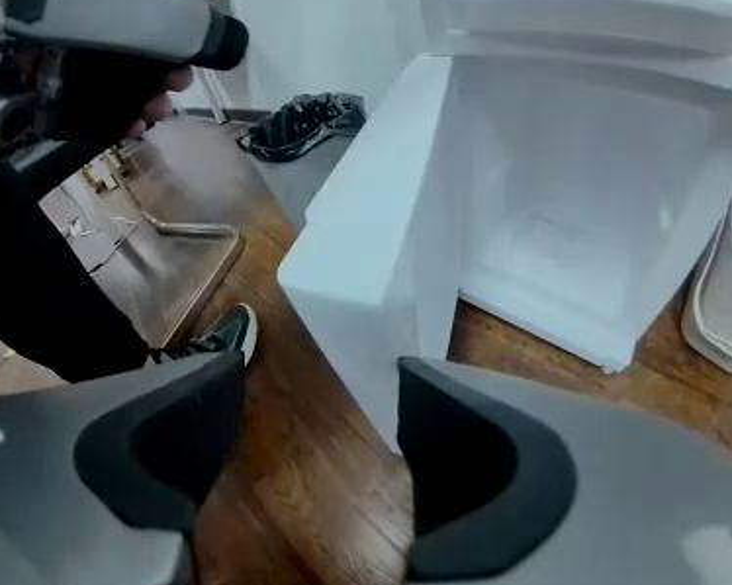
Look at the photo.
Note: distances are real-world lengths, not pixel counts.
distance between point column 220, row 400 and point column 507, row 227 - 476mm
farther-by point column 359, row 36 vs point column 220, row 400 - 327mm
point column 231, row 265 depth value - 714mm
